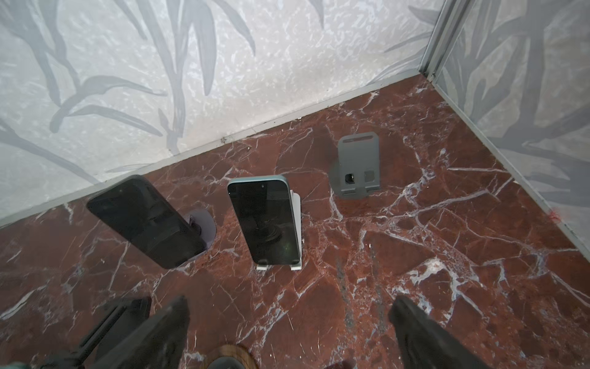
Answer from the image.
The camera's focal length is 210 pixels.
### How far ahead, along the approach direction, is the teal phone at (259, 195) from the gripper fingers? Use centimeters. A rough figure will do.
15

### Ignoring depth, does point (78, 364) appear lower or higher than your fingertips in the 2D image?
lower

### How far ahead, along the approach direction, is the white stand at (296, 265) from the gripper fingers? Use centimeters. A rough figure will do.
16

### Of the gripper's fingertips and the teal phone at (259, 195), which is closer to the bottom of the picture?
the gripper's fingertips

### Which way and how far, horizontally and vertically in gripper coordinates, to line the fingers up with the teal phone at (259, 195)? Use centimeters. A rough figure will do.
left by 3; down by 3

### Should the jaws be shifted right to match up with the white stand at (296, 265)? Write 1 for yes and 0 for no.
1

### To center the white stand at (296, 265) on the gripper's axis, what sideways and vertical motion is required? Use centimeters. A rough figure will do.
right by 2; down by 15

